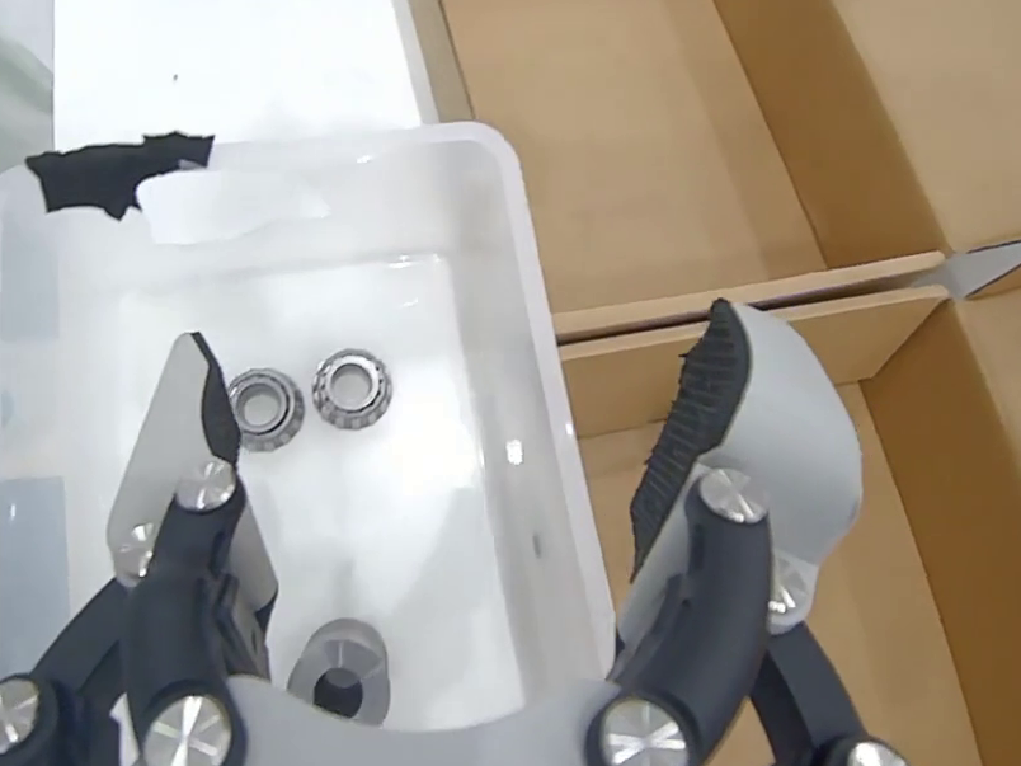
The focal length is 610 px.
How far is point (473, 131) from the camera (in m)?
0.239
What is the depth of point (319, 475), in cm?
28.8
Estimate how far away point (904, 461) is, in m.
0.301
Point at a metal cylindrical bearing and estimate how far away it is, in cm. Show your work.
Position in the image: (353, 383)
Endpoints: (352, 348), (352, 428)
Size in pixels = 428 - 348 = 80 px
Physical size ~ 3.8 cm
Distance = focal length * physical size / size in pixels = 610 * 3.8 / 80 = 29.0 cm
